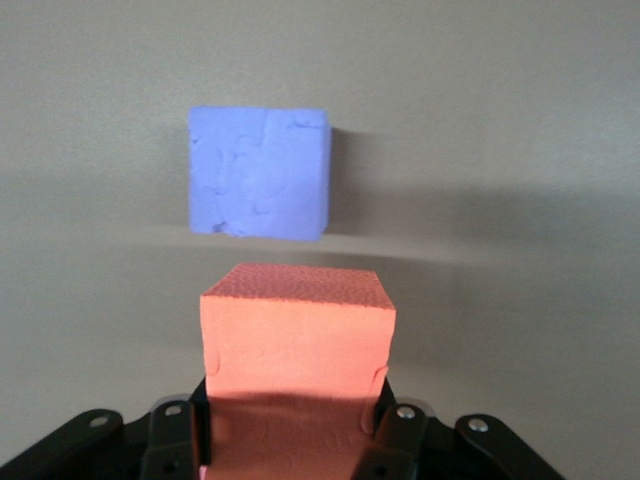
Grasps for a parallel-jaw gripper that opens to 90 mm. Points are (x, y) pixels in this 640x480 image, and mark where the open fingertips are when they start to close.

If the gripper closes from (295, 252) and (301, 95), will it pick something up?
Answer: Yes

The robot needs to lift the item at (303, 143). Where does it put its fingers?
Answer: [[249, 94], [294, 249]]

